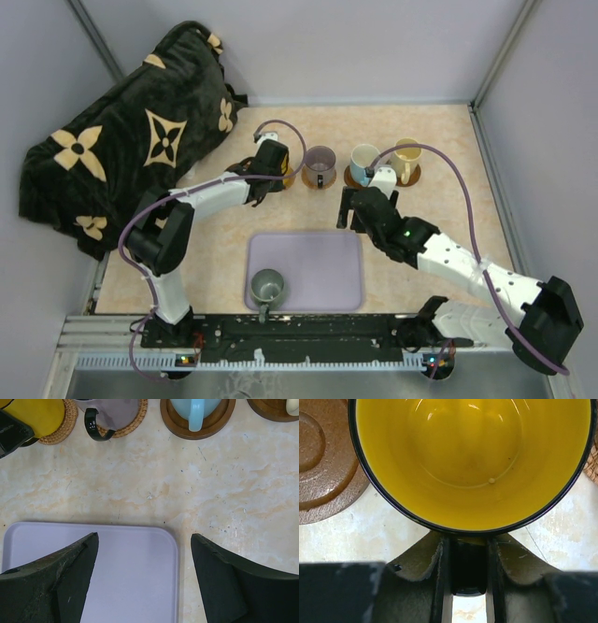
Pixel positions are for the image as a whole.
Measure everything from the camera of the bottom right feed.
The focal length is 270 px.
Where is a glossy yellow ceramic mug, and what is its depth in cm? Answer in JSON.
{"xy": [472, 420], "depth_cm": 15.8}
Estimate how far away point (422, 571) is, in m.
0.070
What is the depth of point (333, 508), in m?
0.179
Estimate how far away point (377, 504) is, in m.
0.189
